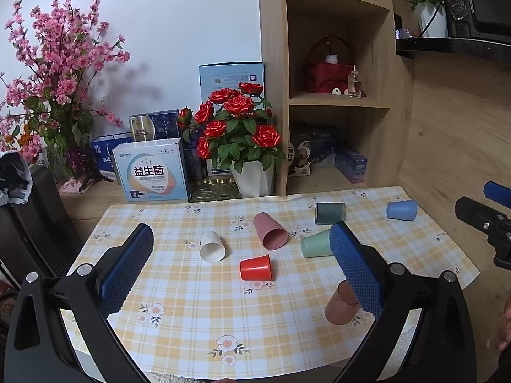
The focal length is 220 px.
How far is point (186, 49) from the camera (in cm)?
88.3
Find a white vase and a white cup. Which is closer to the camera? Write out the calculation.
White vase: at (254, 182), depth ≈ 75.0 cm
White cup: at (212, 251), depth ≈ 52.4 cm
Compare the depths: 52.4 < 75.0
Answer: white cup
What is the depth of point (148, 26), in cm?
82.0
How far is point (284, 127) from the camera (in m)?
0.666
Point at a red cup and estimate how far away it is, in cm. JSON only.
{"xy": [256, 268], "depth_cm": 44.0}
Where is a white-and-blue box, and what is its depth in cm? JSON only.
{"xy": [151, 167], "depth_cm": 78.6}
